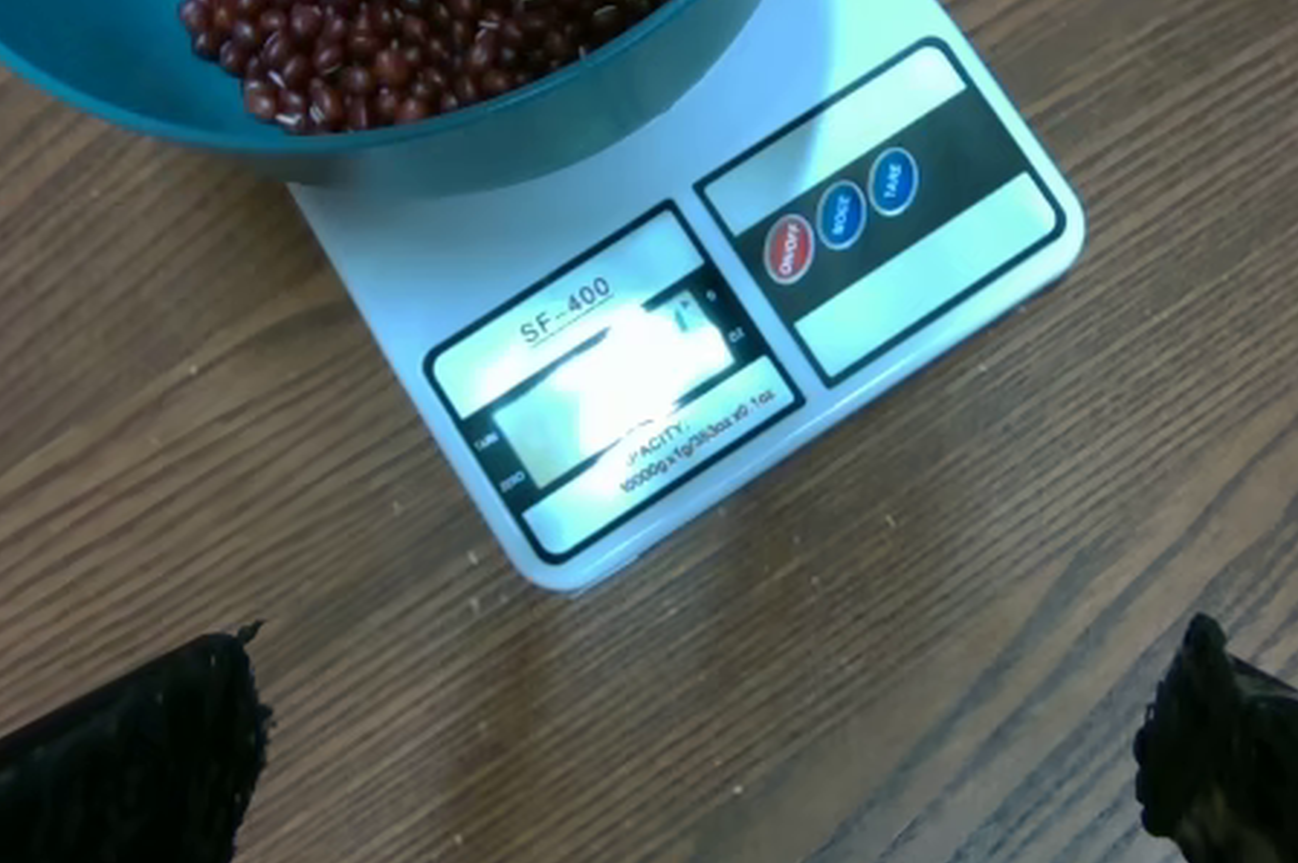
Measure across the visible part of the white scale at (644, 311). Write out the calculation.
Physical size ≈ 15.2 cm
Edge pixels: (415, 405), (977, 59)
Size in the image = √((977 − 415)² + (405 − 59)²) = 660 px
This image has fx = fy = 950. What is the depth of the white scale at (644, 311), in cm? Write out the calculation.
Distance from the camera = focal length × physical size ÷ size in the image = 950 × 15.2 ÷ 660 = 21.9 cm
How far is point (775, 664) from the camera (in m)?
0.213
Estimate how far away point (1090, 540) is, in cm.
21.5
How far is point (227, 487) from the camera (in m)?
0.229
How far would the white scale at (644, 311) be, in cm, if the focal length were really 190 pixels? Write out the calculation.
Distance from the camera = focal length × physical size ÷ size in the image = 190 × 15.2 ÷ 660 = 4.4 cm
